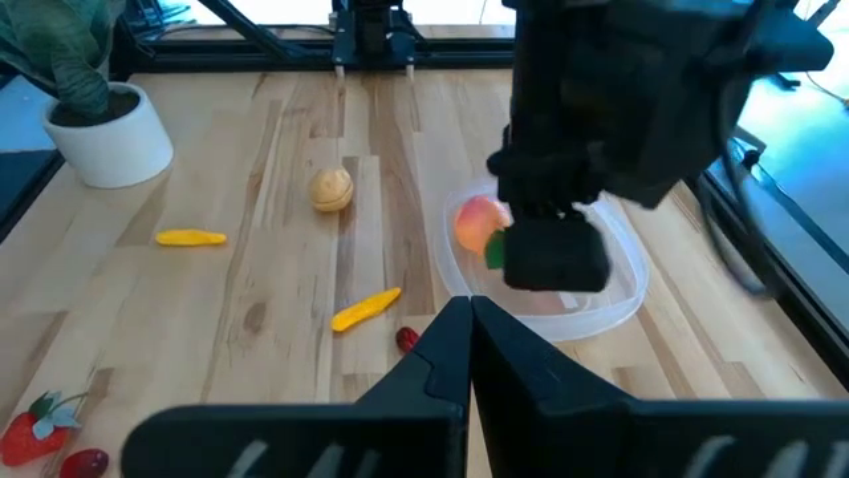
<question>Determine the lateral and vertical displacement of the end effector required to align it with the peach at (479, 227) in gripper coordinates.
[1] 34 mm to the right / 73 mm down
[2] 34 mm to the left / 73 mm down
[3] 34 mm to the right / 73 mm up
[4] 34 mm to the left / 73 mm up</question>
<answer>1</answer>
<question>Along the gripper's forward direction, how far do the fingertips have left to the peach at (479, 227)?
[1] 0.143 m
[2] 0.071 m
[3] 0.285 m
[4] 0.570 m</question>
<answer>3</answer>
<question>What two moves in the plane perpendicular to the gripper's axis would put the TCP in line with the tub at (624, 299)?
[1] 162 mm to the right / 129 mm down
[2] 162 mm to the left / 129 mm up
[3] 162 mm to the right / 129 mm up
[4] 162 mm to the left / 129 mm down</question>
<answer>1</answer>
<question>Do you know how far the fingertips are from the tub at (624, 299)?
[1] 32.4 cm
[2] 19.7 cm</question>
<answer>1</answer>
